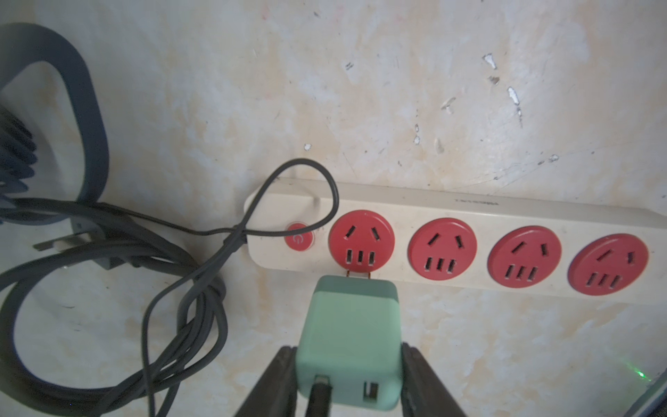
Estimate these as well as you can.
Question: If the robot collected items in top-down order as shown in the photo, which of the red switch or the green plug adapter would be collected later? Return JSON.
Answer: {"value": "the green plug adapter"}

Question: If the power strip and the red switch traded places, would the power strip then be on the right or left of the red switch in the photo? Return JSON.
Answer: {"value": "left"}

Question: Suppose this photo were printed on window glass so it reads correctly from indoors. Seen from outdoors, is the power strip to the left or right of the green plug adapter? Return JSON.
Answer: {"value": "left"}

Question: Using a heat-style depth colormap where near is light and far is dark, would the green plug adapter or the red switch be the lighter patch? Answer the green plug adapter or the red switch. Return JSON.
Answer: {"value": "the green plug adapter"}

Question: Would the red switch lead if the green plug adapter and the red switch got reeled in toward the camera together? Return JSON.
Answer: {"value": "no"}

